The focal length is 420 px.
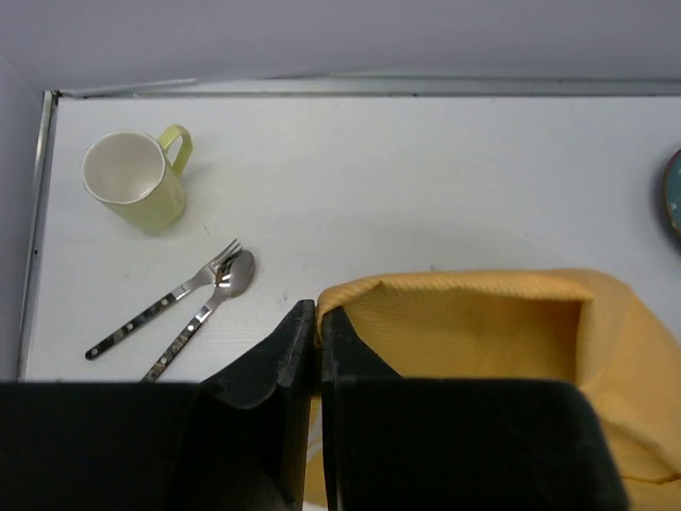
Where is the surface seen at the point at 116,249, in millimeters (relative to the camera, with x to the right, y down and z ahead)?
(-269, -16, 506)

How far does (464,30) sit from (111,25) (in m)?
0.44

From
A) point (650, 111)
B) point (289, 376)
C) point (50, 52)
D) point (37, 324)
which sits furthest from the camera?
point (650, 111)

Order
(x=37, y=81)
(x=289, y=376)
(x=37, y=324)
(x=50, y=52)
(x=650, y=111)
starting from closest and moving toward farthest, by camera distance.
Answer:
(x=289, y=376)
(x=37, y=324)
(x=50, y=52)
(x=37, y=81)
(x=650, y=111)

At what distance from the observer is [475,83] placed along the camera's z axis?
62.6 centimetres

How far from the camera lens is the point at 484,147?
590mm

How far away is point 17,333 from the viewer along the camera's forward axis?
1.587 ft

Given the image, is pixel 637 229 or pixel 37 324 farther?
pixel 637 229

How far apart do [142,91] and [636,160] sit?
2.370 feet

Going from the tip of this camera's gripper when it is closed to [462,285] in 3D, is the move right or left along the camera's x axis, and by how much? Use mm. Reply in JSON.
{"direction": "right", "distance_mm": 51}

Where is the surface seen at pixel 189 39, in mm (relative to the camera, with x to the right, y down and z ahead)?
(-185, -281, 521)

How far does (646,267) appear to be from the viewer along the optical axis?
556mm

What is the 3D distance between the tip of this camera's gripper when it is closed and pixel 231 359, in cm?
36.6

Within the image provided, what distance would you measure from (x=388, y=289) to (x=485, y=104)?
56.2 centimetres

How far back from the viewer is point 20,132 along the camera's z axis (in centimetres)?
53.1

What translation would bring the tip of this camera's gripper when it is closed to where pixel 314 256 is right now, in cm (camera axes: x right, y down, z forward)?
(-2.2, -2.5, 37.3)

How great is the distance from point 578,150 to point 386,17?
13.22 inches

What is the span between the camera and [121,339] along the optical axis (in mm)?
473

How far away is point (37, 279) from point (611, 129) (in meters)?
0.81

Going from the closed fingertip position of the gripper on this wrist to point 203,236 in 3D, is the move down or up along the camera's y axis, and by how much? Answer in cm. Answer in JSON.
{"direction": "up", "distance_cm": 4.9}

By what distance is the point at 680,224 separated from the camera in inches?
21.86

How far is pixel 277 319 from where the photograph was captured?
0.50 meters

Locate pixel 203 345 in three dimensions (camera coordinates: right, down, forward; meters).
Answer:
(-0.155, 0.097, 0.484)

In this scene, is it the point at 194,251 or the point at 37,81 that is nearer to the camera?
the point at 194,251

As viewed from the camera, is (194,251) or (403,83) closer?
(194,251)

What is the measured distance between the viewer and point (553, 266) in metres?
0.55

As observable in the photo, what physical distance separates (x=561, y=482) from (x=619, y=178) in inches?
27.63
